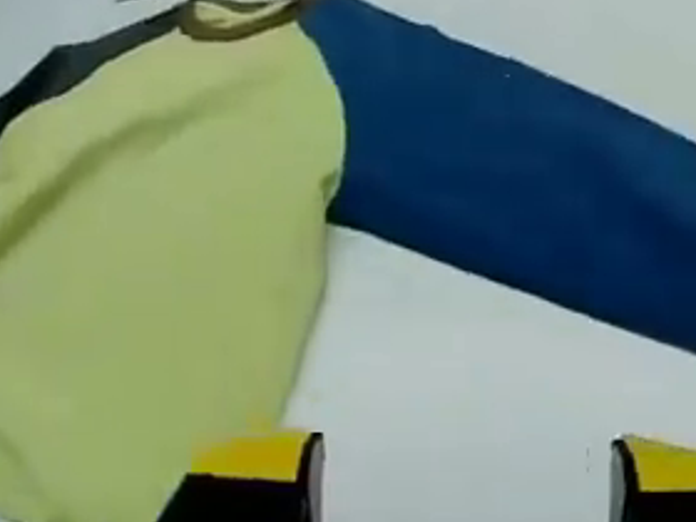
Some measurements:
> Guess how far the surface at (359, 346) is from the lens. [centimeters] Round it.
I'd say 21 cm.
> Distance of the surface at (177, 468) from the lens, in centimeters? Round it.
Depth: 20 cm.
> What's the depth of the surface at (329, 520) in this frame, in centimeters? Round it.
The camera is 17 cm from the surface at (329, 520).
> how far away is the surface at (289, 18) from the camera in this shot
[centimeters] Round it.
About 35 cm from the camera.
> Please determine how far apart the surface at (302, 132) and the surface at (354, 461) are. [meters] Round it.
About 0.17 m apart.
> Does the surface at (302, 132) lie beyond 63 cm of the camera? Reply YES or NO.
NO.
